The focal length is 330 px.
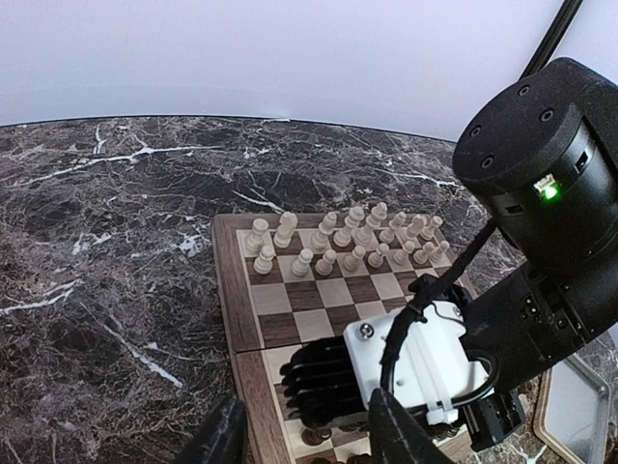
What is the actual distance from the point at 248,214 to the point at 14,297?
24.9 centimetres

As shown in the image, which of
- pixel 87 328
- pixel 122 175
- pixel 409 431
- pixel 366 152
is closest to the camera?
pixel 409 431

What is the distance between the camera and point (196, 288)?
29.2cm

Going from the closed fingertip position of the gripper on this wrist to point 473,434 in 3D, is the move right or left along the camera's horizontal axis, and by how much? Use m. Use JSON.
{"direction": "right", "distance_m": 0.082}

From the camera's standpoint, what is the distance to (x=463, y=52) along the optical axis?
551mm

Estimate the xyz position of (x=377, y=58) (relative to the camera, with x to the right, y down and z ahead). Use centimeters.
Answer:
(13.5, -30.7, 51.8)

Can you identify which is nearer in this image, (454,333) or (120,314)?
(454,333)

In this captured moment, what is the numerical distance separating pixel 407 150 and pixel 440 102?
0.171 metres

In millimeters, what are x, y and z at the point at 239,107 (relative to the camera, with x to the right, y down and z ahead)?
(-101, -209, 520)

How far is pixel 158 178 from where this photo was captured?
36.4cm

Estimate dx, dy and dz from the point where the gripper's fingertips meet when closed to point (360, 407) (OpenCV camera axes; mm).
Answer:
(21, 14, 24)

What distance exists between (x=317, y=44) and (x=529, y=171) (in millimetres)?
481

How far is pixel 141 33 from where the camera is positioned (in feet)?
1.199

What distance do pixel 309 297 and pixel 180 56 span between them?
15.14 inches

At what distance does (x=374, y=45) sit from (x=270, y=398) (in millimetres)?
541

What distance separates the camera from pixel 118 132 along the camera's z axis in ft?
1.297

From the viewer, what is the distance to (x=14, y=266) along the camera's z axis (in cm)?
23.6

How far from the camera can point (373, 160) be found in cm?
52.7

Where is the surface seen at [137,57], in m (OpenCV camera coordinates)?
(-0.234, -0.252, 0.391)

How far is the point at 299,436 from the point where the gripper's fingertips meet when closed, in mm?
148

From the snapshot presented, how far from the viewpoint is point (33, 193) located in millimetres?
292

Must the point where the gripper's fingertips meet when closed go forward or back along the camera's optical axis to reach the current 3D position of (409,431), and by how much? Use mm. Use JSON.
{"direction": "back", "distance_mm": 26}

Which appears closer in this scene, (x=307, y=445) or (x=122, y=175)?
(x=307, y=445)

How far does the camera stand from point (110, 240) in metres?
0.293

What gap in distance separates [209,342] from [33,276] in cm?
18.2

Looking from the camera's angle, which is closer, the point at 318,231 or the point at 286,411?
the point at 286,411

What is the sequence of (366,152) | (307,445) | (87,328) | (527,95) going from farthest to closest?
(366,152)
(87,328)
(307,445)
(527,95)
